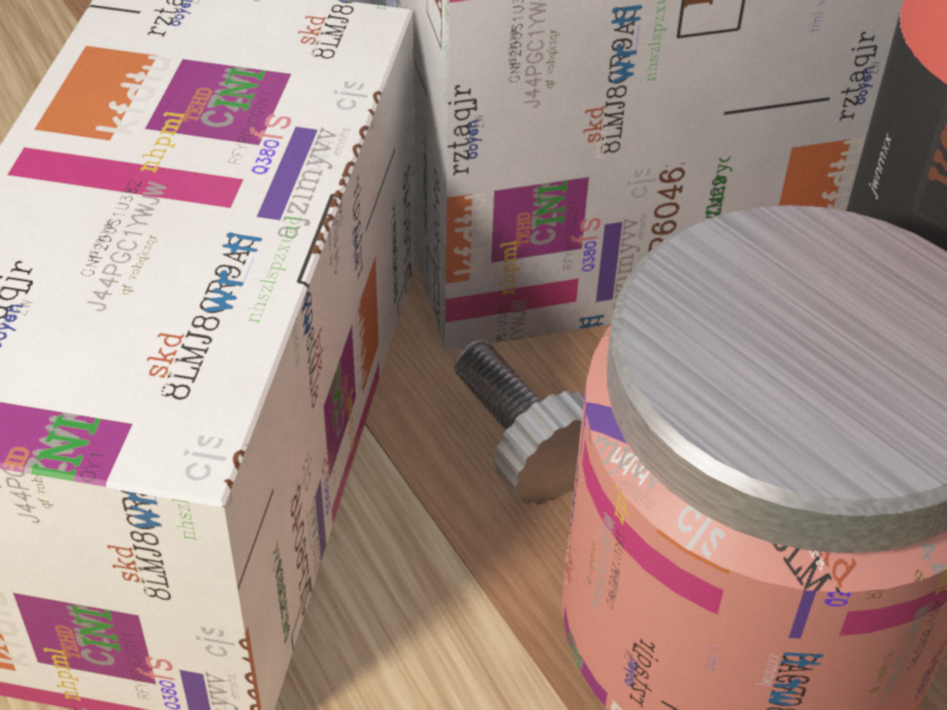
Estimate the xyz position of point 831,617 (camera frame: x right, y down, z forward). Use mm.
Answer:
(65, 48, 275)

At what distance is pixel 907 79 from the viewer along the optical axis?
1.049 feet

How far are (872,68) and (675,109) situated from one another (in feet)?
0.167

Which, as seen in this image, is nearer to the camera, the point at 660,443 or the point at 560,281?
the point at 660,443

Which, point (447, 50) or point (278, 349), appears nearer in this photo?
point (278, 349)

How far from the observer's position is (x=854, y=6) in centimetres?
35.7

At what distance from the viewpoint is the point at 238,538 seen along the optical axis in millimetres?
281

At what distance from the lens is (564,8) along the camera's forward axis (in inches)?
13.30

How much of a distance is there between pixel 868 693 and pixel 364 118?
163mm

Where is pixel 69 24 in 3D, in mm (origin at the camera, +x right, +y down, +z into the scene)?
(-136, -112, 512)

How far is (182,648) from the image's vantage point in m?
0.306

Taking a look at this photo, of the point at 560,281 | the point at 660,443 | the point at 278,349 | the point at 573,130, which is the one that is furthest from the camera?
the point at 560,281

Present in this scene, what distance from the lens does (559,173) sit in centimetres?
37.4

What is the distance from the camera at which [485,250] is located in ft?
1.269

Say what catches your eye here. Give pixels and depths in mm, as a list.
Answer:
- jar (766, 471): 262 mm

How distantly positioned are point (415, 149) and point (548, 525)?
0.352ft

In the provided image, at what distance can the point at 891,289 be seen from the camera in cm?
29.3

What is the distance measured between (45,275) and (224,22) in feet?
0.300
